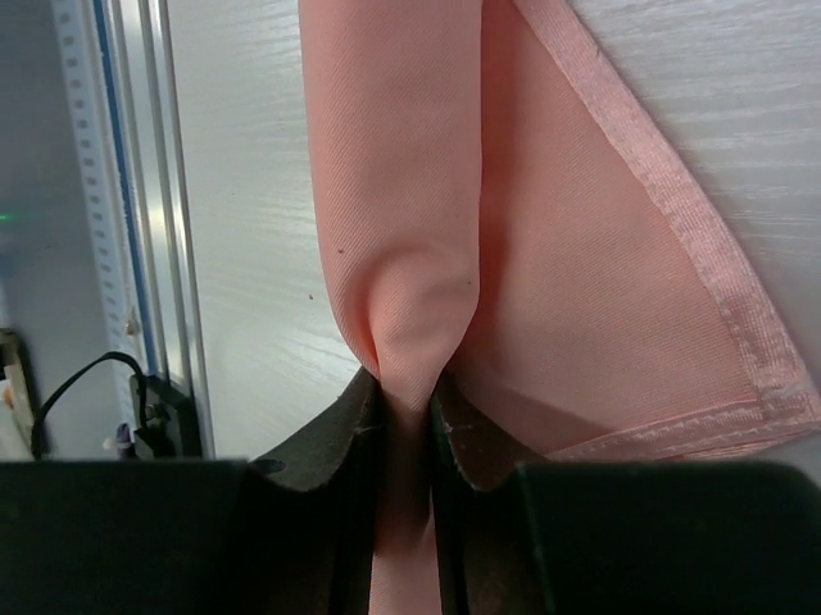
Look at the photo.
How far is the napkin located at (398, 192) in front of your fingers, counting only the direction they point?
9 millimeters from the fingertips.
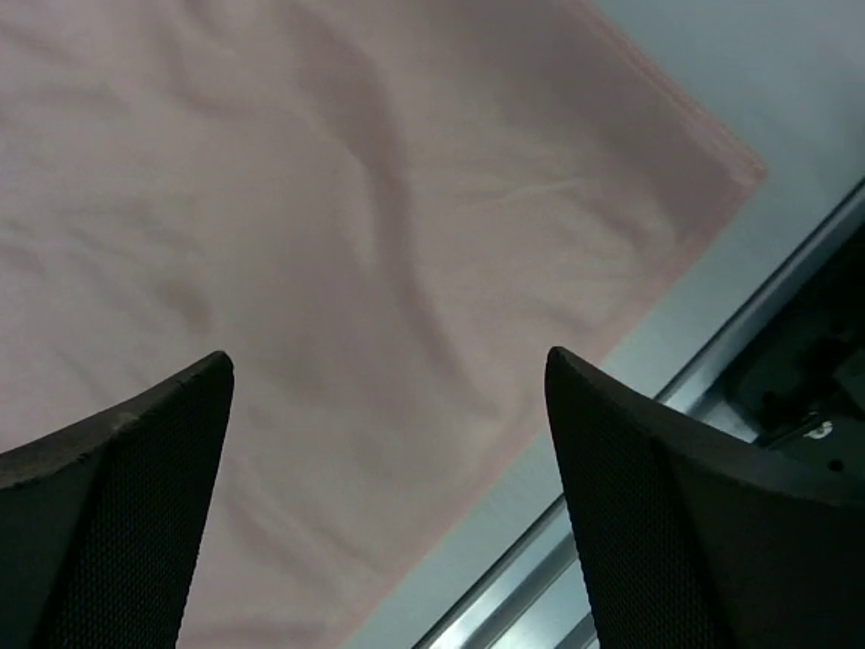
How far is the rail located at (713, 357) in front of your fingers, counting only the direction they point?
51 millimeters from the fingertips.
